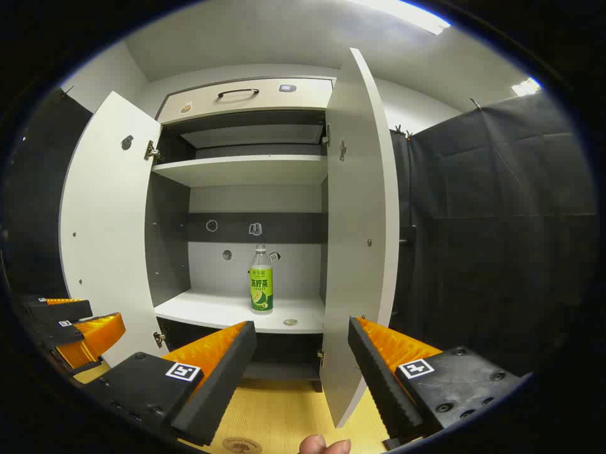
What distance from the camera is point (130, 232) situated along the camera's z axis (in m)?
0.350

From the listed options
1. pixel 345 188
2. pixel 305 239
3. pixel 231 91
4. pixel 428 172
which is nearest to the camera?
pixel 345 188

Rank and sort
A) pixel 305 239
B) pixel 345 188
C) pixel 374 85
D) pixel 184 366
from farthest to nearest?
pixel 305 239 > pixel 345 188 > pixel 374 85 > pixel 184 366

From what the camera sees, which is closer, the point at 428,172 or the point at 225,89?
the point at 225,89

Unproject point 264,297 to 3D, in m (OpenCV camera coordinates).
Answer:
(-0.111, 0.231, 0.541)

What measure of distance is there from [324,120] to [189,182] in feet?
1.679

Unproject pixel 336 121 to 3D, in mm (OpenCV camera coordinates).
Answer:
(69, -245, 358)

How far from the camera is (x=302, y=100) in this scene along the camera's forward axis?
449 millimetres

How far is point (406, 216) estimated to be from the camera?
1214 millimetres

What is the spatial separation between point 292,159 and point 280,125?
0.205 metres

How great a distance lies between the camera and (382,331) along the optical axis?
0.107 meters

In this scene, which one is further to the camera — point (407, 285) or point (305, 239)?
point (407, 285)

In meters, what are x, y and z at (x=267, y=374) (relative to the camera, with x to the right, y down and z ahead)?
(-0.116, 0.560, 0.501)

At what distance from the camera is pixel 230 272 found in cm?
74.2

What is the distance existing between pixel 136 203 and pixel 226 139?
16.56 inches

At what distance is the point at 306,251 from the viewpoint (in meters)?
0.786

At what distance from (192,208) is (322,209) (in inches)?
20.26

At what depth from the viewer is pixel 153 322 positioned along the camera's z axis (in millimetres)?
380

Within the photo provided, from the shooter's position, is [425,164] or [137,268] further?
[425,164]

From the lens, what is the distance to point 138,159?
1.139 ft

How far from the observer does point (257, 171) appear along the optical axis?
1.807ft

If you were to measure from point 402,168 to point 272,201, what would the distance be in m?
1.002

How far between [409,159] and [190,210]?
141.8cm
